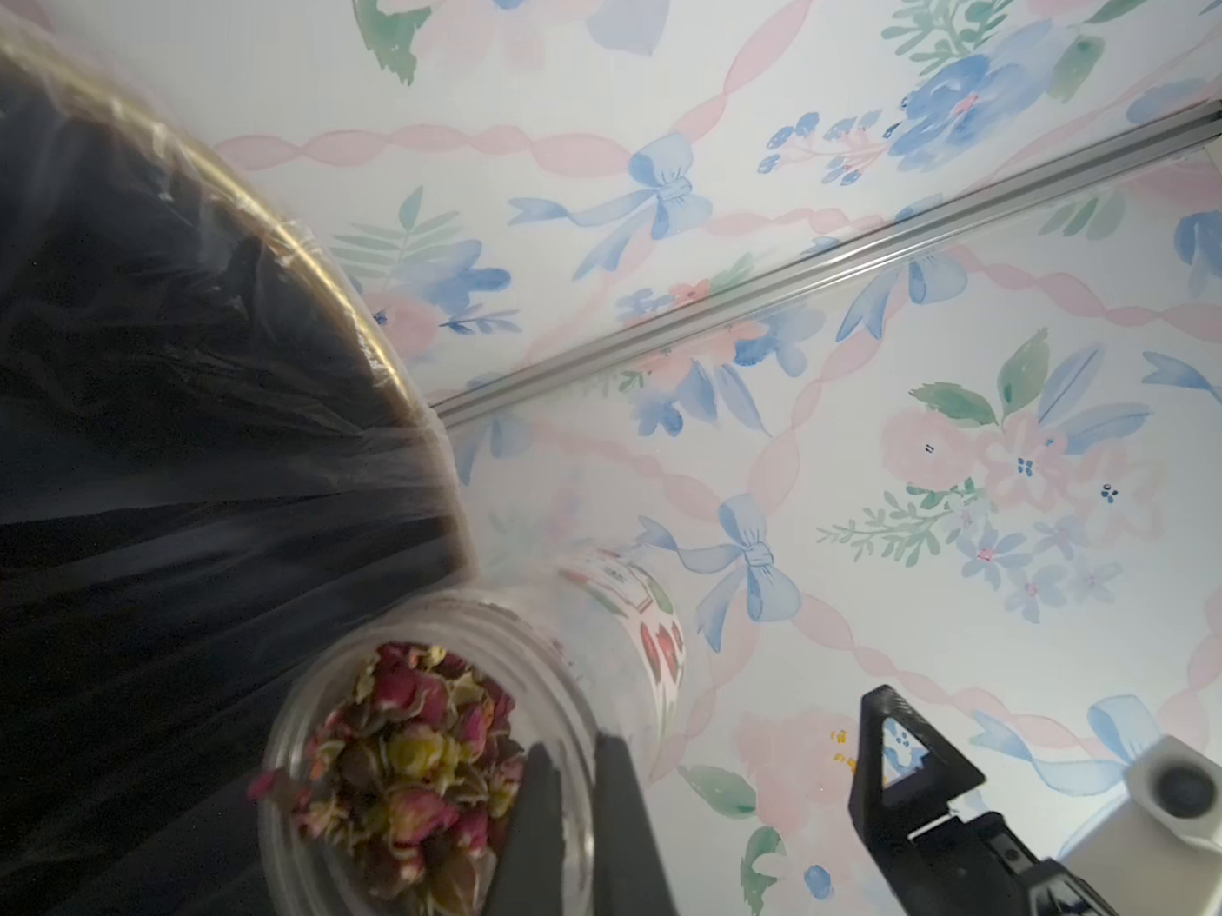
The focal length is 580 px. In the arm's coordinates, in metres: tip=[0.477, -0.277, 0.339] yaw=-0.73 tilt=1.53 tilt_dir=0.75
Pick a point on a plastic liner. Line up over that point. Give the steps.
Plastic liner: pixel (68, 361)
Going straight down, the gripper lands at: (312, 833)
Error right in the image ≈ -0.076 m
Error up in the image ≈ 0.105 m
Image right, in the arm's axes = (cos(yaw), sin(yaw)) = (cos(-0.73), sin(-0.73)) = (0.745, -0.667)
Image up, in the arm's axes = (-sin(yaw), cos(yaw)) = (0.667, 0.745)
Move = error right · image right + error up · image up = -0.076 · (0.745, -0.667) + 0.105 · (0.667, 0.745) = (0.013, 0.129) m
Target = tip + move = (0.477, -0.277) + (0.013, 0.129) = (0.490, -0.148) m
Length of the move = √(0.013² + 0.129²) = 0.130 m
Lined up to begin with (within 0.02 m)? 0.130 ≥ 0.02, so no
